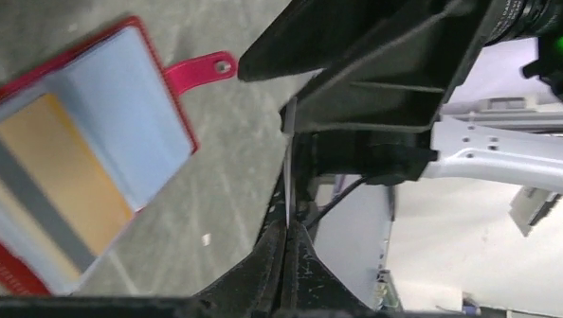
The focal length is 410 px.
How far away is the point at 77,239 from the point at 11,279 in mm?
34

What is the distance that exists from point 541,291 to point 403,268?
2.510ft

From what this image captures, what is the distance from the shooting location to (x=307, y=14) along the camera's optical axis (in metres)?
0.200

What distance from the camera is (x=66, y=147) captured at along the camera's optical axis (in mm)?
220

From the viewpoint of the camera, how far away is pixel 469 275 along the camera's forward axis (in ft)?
6.995

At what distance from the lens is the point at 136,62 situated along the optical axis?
0.871ft

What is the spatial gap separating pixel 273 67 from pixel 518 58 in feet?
2.100

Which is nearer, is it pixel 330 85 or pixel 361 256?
pixel 330 85

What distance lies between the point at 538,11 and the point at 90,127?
256 mm

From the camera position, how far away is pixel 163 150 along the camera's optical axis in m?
0.283

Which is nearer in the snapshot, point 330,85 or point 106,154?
point 330,85

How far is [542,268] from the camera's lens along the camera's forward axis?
190.1 centimetres

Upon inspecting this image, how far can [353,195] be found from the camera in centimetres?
70.7

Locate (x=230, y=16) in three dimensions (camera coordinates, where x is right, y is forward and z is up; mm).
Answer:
(-45, 377, 127)

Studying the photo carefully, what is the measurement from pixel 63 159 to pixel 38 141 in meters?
0.016

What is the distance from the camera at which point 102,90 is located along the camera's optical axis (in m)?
0.242

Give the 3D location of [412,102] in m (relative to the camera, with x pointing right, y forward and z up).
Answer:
(0.066, 0.203, 0.028)

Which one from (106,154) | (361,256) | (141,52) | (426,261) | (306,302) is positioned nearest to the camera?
(306,302)

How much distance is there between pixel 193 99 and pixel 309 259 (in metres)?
0.252

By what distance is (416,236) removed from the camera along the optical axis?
1907 millimetres

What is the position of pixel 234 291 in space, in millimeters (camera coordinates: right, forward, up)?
(-10, 83, -27)

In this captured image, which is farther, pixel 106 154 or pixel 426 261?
pixel 426 261

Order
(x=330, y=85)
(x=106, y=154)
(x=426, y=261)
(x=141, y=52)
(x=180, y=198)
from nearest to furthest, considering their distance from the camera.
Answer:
1. (x=330, y=85)
2. (x=106, y=154)
3. (x=141, y=52)
4. (x=180, y=198)
5. (x=426, y=261)
